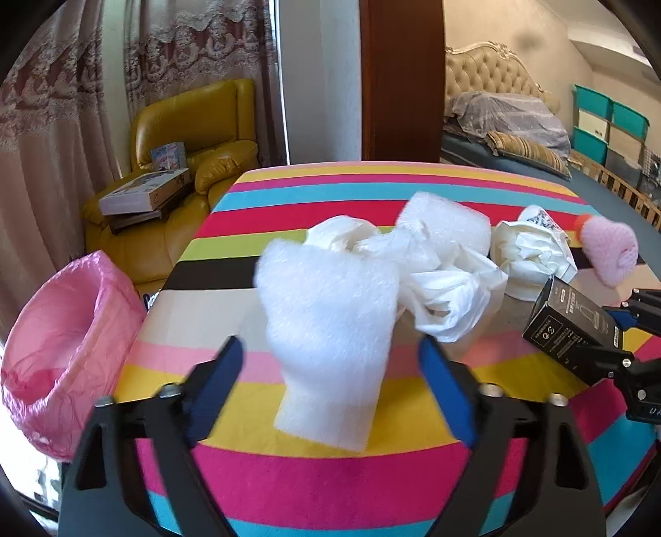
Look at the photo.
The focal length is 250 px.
Q1. Is the surface at (483, 118) more distant from the camera than 0.5 m?
A1. yes

Q2. What's the distance from my viewpoint to the surface at (171, 324)?
A2. 0.175 m

Q3. At what distance from the camera does the upright white foam sheet appear?
A3. 0.092 m

